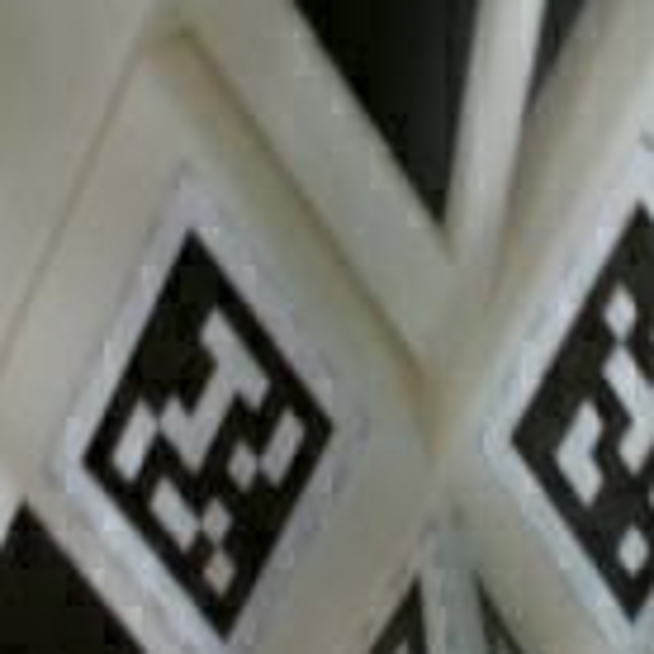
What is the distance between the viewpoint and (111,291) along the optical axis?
82 millimetres

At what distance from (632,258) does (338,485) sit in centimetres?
3.5

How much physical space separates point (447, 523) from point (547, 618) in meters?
0.015

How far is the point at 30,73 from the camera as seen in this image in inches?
3.08

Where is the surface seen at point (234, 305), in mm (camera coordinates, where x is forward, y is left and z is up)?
(82, 10, 1)

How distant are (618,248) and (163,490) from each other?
5.3 centimetres

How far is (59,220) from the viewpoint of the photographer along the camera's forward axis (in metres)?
0.081

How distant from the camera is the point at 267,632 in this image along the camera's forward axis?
3.45 inches

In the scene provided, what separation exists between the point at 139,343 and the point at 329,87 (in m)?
0.027

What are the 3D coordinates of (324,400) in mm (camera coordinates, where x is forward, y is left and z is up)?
(84, 0, -5)

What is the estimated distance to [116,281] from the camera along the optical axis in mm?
82

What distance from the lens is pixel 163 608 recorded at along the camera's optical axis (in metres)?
0.088

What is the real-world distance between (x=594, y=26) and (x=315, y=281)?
41 mm

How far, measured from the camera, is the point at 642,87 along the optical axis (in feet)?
0.248

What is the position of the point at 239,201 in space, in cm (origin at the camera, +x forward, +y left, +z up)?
(8.1, 0.9, 0.8)

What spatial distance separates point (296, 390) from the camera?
0.275 ft

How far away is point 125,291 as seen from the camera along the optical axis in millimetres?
82
